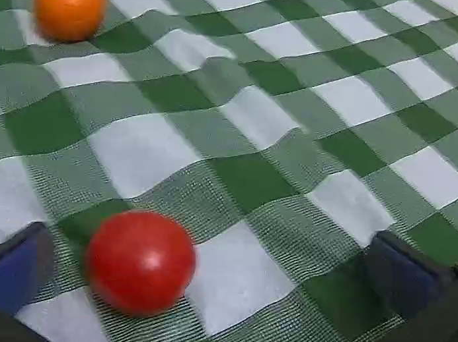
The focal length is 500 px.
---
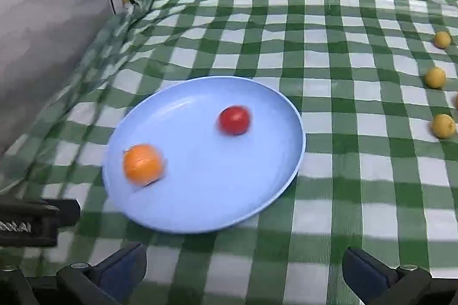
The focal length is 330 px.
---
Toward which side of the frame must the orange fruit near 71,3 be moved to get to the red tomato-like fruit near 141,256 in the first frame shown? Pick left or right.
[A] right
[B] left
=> [A]
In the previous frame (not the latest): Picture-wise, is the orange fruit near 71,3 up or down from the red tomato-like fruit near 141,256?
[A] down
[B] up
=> [B]
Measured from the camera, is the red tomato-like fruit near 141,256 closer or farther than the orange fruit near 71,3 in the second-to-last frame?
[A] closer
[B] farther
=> [A]
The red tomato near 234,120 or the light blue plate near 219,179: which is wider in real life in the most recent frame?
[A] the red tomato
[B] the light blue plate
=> [B]
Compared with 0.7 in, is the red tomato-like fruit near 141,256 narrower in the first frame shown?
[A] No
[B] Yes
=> [A]
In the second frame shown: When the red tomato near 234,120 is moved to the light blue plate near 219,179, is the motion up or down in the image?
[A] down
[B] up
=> [A]
